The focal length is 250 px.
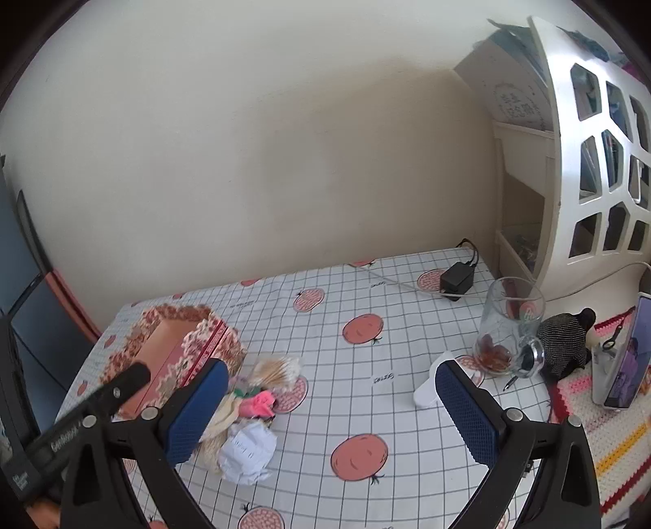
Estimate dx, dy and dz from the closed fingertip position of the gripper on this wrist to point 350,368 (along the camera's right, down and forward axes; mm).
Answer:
(30, 87, 238)

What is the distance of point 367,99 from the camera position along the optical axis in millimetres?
397

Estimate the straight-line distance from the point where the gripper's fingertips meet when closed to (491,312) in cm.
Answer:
23.0

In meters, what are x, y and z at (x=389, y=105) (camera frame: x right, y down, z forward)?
(0.122, -0.370, 0.400)

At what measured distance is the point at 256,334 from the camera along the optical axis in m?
0.480

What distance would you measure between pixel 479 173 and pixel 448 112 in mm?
159

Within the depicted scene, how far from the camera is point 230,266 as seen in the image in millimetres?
711

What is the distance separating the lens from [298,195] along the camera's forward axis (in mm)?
556

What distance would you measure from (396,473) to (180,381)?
1.036 feet

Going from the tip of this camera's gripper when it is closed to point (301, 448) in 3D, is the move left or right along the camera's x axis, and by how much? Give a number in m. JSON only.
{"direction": "left", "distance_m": 0.040}

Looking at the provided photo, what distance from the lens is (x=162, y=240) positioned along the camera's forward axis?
2.211 feet

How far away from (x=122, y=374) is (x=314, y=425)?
0.258 meters

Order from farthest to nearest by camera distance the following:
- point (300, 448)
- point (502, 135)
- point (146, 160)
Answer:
point (146, 160) → point (502, 135) → point (300, 448)

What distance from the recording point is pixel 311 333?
446mm

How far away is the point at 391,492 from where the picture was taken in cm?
21.1

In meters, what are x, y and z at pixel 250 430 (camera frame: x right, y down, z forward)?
(-0.088, 0.158, 0.234)

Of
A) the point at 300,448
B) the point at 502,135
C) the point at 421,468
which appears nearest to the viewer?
the point at 421,468

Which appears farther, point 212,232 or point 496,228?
point 212,232

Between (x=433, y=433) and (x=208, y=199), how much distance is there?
27.26 inches

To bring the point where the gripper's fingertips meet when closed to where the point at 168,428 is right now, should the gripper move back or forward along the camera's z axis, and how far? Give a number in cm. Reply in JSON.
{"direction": "back", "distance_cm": 7.1}

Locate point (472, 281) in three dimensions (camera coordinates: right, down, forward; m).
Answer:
(0.266, -0.011, 0.413)

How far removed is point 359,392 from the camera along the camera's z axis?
1.089ft

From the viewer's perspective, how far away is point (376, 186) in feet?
1.709

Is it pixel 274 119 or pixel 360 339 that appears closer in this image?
pixel 360 339

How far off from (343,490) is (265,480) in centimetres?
10.7

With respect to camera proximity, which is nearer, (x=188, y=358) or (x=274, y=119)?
(x=188, y=358)
